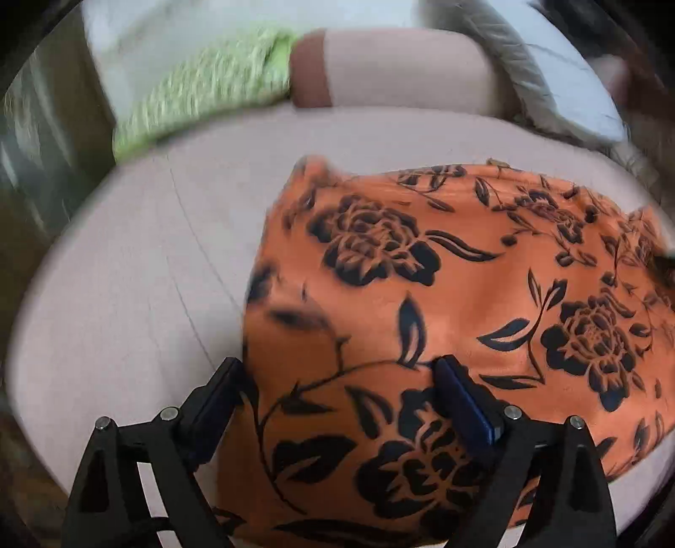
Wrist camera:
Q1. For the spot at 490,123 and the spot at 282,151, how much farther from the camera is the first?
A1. Roughly 7.1 centimeters farther from the camera.

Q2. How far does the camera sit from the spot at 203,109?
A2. The camera is 43.3 centimeters from the spot at 203,109.

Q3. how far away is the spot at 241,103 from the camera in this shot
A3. Roughly 44.4 centimeters.

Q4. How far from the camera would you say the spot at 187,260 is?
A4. 20.9 centimeters or so.

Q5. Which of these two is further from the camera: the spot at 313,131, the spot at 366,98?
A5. The farther one is the spot at 366,98.

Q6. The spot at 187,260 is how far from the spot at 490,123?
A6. 59.8 centimeters or so.

